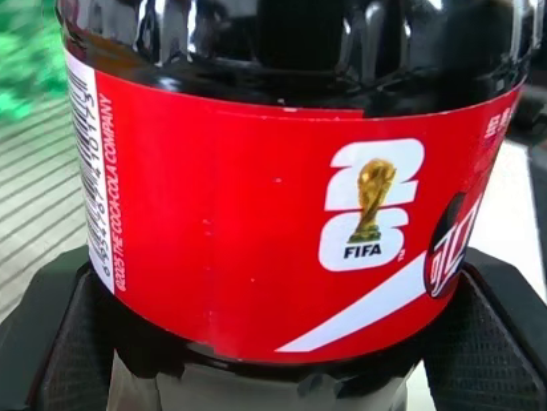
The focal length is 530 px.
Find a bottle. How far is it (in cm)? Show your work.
Location: (298, 311)
Endpoints: (86, 198), (481, 198)
Size in pixels = 481 - 86 = 395 px
Physical size ~ 4.8 cm
Distance = focal length * physical size / size in pixels = 530 * 4.8 / 395 = 6.4 cm
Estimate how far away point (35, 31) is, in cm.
36.0
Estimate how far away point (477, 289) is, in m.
0.074
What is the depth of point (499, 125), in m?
0.059
